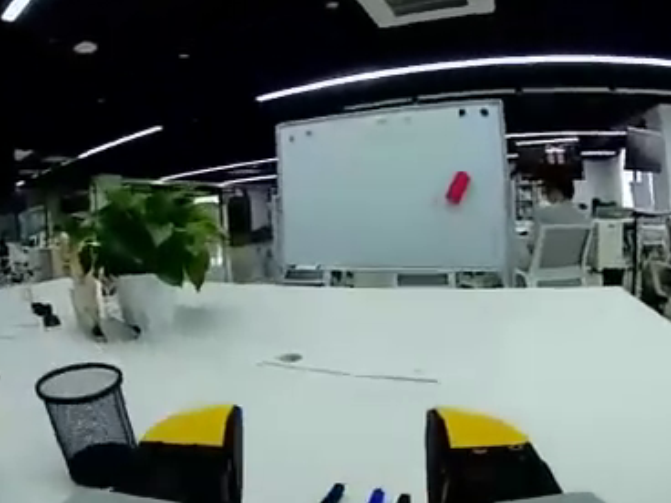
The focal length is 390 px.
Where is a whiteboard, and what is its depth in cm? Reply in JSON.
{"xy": [367, 175], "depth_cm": 148.0}
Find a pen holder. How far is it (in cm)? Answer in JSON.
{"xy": [82, 398], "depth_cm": 25.4}
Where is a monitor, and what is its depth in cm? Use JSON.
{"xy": [639, 155], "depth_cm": 270.0}
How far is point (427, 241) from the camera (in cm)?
139.3
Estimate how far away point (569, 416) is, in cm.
32.3
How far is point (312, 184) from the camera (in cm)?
157.4
